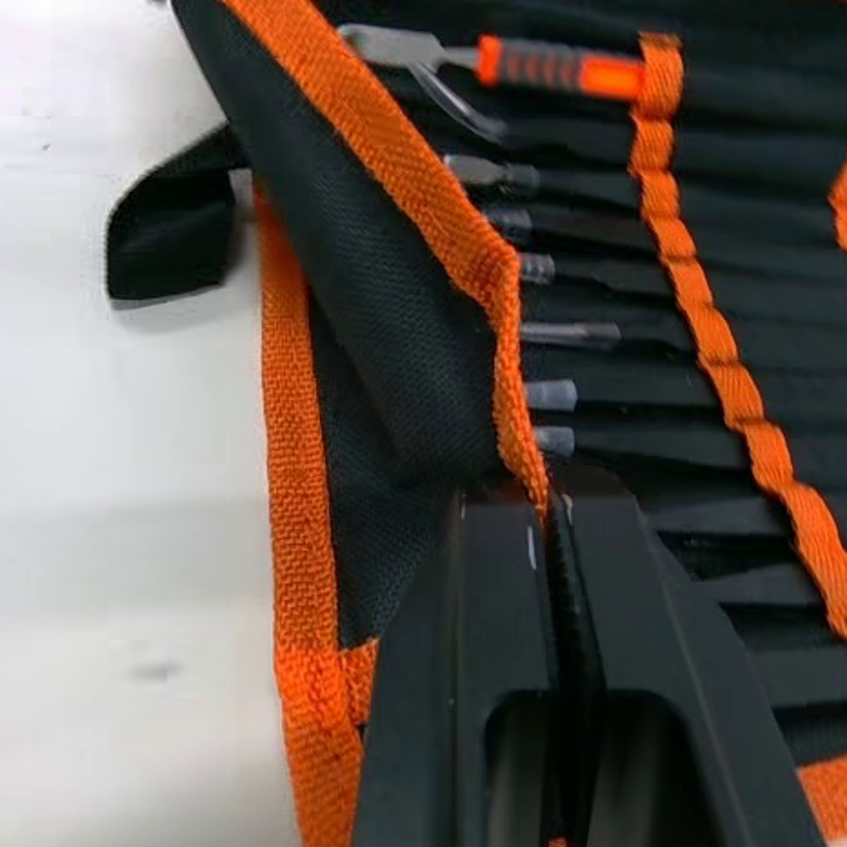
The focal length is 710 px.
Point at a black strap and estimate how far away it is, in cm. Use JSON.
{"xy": [169, 231], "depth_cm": 13.6}
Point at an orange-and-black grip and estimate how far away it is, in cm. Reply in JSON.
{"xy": [508, 62], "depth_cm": 17.4}
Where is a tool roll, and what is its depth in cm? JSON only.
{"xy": [557, 231], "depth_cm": 16.6}
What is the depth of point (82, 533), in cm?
10.6
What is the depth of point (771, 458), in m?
0.147
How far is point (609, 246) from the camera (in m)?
0.170
